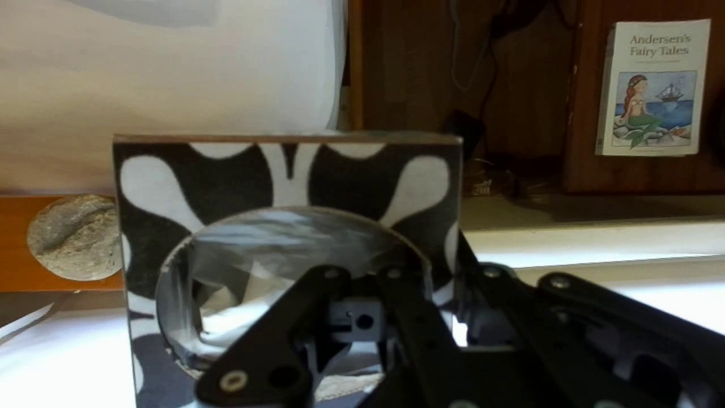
1. How far is it from the box @ (351, 176) over to point (474, 348)? No need to be exact.
64 mm
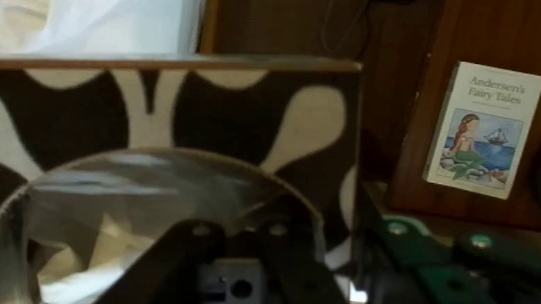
2. How far is it from point (432, 215) over to the box @ (239, 110)? No need to be exact.
823 mm
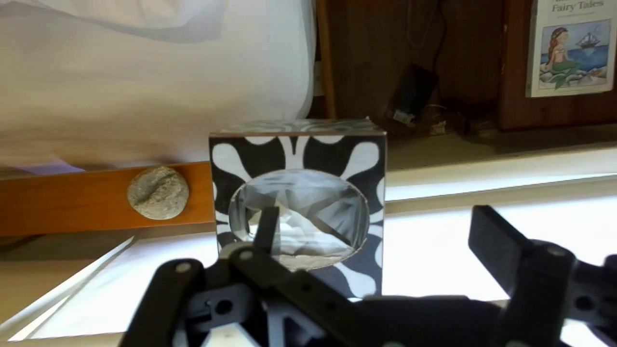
3. How far is it from point (531, 122) over to the box @ (299, 151)? No need to be exact.
669 mm
